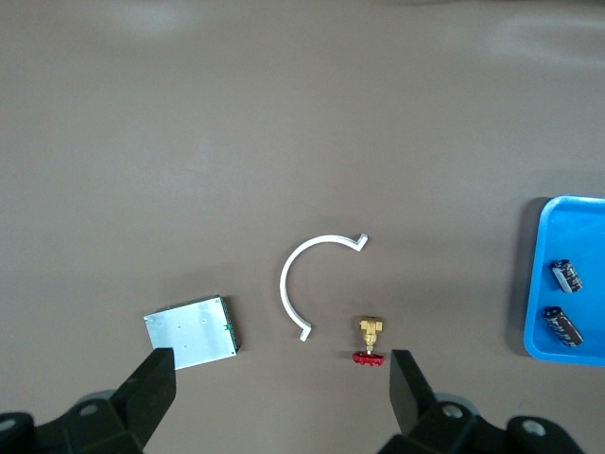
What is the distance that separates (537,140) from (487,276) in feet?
0.76

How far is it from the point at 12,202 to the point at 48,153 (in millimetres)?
105

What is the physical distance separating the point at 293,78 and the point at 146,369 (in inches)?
21.40

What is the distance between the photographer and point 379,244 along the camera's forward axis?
599 mm

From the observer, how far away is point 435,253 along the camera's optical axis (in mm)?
597

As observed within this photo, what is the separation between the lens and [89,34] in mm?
590

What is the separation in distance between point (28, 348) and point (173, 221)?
342mm

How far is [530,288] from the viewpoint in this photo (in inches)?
22.36

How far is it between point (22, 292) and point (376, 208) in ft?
2.04

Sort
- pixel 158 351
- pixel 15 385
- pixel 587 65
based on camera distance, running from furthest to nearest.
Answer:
pixel 15 385
pixel 587 65
pixel 158 351

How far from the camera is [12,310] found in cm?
62.7

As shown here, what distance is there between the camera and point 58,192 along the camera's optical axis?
2.003 feet

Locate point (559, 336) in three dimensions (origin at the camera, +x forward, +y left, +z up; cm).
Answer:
(57.8, -40.4, -16.8)

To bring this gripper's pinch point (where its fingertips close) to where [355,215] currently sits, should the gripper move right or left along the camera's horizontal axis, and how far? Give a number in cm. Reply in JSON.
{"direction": "right", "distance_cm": 9.2}

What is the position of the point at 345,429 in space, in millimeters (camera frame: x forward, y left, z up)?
(624, -69, -341)

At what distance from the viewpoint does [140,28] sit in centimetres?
58.7

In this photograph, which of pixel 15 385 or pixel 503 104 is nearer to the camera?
pixel 503 104

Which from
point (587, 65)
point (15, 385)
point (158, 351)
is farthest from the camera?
point (15, 385)

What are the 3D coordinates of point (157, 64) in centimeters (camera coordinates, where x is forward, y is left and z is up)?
(59.0, 24.0, 27.0)

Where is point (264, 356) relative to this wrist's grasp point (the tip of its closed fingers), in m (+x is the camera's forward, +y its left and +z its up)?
(0.455, 0.060, -0.150)

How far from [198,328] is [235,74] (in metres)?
0.41

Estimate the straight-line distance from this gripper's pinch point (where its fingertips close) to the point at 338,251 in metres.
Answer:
0.44

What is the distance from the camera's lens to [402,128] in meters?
0.58

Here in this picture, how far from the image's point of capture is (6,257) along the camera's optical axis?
621 millimetres

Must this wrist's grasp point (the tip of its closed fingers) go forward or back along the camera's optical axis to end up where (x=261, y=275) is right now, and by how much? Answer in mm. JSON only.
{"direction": "forward", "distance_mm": 446}

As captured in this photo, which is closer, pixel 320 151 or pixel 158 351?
pixel 158 351

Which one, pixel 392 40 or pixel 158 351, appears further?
pixel 392 40
